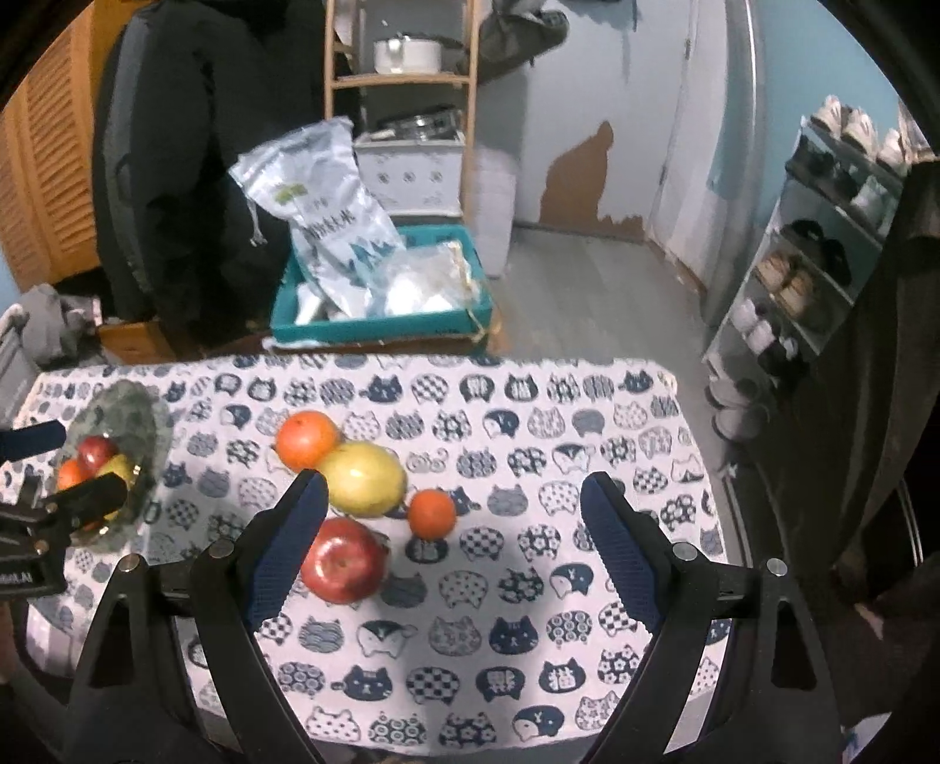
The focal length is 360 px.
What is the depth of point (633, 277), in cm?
135.4
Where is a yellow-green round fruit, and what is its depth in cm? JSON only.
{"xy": [365, 479], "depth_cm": 29.0}
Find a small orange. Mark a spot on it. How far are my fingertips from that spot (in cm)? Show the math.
Where the fingertips would meet: pixel (457, 480), depth ≈ 12.9 cm
Small orange: pixel (432, 513), depth ≈ 29.4 cm
Ahead = object depth − fingertip depth = 29.4 − 12.9 = 16.5 cm
Right of the fingertips ≈ -2.0 cm
Down from the fingertips ≈ 7.6 cm
Distance = √(ahead² + right² + down²) = √(16.5² + (-2.0)² + 7.6²) = 18.3 cm
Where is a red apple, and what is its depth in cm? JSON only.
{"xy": [344, 560], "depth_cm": 24.0}
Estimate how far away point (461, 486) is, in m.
0.350
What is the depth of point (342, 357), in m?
0.419
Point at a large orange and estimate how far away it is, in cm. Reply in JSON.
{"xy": [307, 439], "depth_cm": 31.4}
